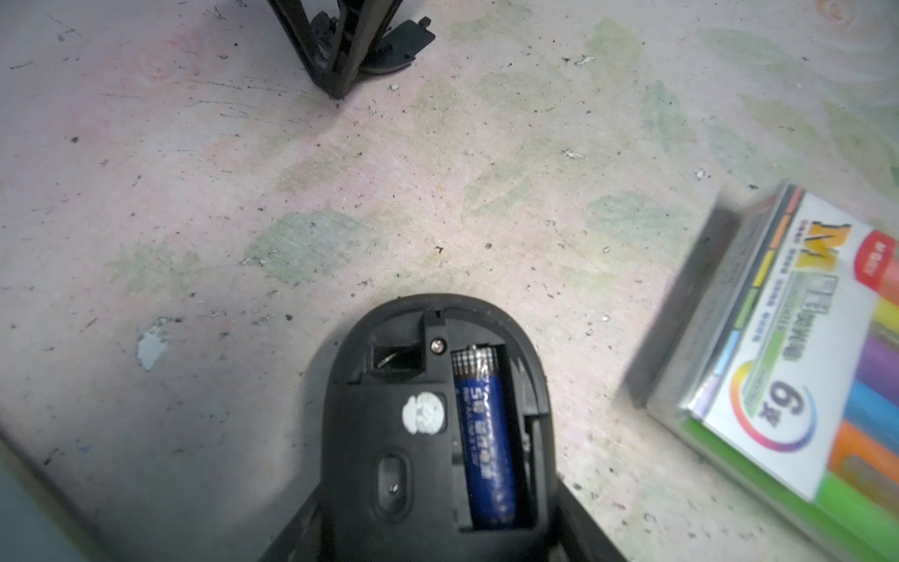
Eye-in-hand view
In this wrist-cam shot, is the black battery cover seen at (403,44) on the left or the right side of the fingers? Going by the photo, left.
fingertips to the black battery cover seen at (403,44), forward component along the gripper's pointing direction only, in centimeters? Estimated 12.8 cm.
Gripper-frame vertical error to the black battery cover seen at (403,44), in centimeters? It's 12.3 cm up.
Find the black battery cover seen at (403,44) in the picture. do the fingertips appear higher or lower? The fingertips are lower in the picture.
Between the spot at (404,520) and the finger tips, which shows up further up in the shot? The finger tips are further up in the shot.
